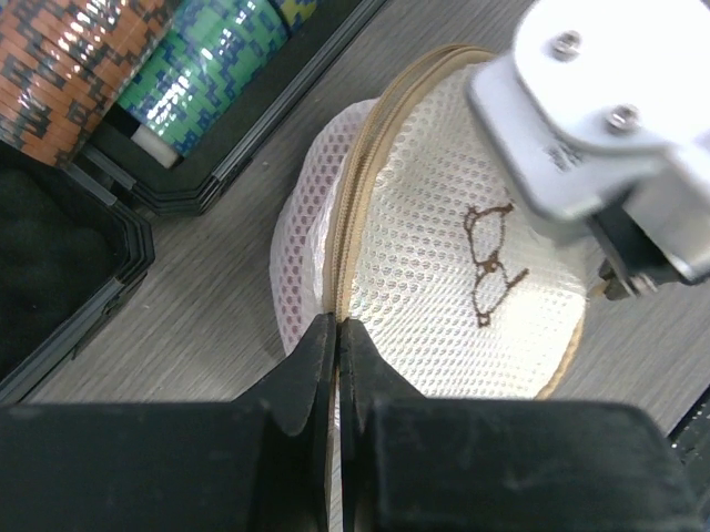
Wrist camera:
**Question:** Quick one: depth of the point at (119, 289), in cm? Reply in plain English.
**Answer:** I'd estimate 17.2 centimeters.

**Question:** Quick one: depth of the point at (695, 366), in cm? Reply in plain English.
**Answer:** I'd estimate 32.1 centimeters.

**Question:** Quick one: depth of the point at (269, 241), in cm? Reply in plain English.
**Answer:** I'd estimate 25.5 centimeters.

**Question:** Quick one: depth of the point at (642, 344), in cm? Reply in plain English.
**Answer:** I'd estimate 31.1 centimeters.

**Question:** Quick one: depth of the point at (581, 429), in cm? Reply in plain English.
**Answer:** I'd estimate 3.4 centimeters.

**Question:** Quick one: depth of the point at (263, 90), in cm? Reply in plain English.
**Answer:** I'd estimate 20.2 centimeters.

**Question:** Is the point at (220, 198) at less than 50 centimeters from the camera? Return a boolean.
**Answer:** True

